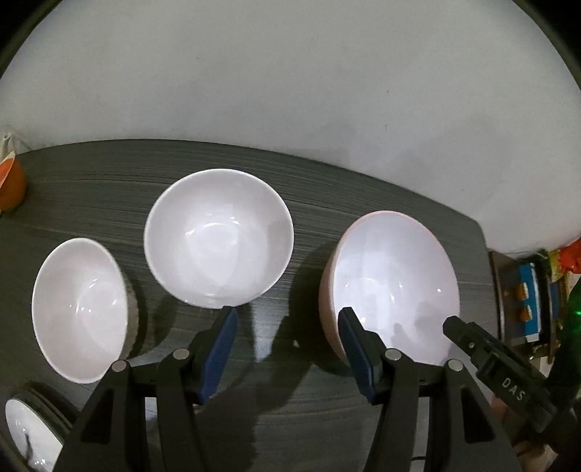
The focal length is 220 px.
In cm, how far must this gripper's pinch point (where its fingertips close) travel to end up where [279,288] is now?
7.4

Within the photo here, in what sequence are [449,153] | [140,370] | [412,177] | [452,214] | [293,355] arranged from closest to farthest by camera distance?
[140,370], [293,355], [449,153], [412,177], [452,214]

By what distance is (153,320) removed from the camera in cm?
16.4

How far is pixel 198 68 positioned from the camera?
155 mm

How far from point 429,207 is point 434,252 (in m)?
0.182

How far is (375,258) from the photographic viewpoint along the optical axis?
0.197m

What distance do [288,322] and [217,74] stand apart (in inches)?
9.93

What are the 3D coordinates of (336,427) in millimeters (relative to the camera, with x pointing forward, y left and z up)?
(166, -48, -175)

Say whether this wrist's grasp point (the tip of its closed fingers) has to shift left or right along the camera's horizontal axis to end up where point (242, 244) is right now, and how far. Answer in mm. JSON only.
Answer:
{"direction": "left", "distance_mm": 39}

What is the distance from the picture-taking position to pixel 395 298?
0.201 metres

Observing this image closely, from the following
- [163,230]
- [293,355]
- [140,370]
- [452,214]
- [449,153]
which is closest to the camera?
[140,370]

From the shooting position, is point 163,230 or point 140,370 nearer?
point 140,370

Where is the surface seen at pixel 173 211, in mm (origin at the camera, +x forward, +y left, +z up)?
(170, 96, 32)

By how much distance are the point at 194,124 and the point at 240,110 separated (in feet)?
0.200

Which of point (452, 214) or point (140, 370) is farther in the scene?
point (452, 214)

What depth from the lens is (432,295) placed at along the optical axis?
0.181 metres

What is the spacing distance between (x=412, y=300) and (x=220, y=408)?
0.204m

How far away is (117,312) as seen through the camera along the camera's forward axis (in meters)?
0.148

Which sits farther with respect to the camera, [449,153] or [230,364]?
[449,153]

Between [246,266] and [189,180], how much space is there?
8.7 centimetres

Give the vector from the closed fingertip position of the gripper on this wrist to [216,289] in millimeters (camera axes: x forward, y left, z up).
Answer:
(47, 58, 2)

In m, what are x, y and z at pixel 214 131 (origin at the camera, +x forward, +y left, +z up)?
(0.235, 0.089, 0.143)

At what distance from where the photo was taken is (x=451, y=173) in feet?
0.862

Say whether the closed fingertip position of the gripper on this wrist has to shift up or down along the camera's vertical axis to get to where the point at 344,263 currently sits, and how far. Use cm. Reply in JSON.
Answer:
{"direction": "up", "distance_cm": 2.3}

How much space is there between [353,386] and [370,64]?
31.4cm

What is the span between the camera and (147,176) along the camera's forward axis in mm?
208

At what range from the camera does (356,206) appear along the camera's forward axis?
263 mm
